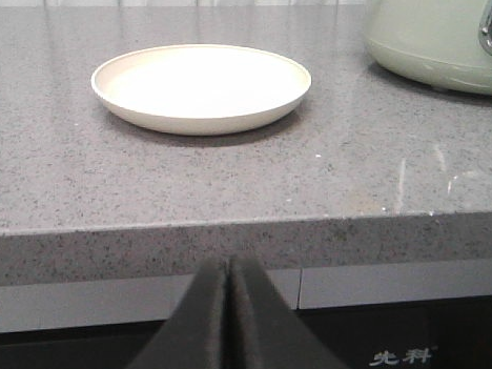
(1) In this wrist-camera shot, is the white plate seen at column 182, row 88 to the right or the left of the pot seen at column 467, row 19?
Solution: Left.
(2) Does the pot seen at column 467, row 19 need to move down or up in the image so that it reaches the white plate seen at column 182, row 88?
Solution: Down.
